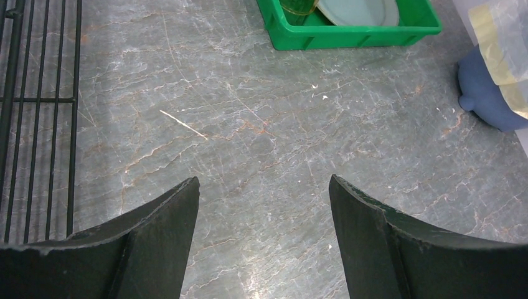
### The green tray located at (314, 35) is on the left or the right of the end effector?
right

### How far forward along the gripper's axis does the green tray sit relative to the gripper's fingertips in cm? Roughly is fine. Number only.
31

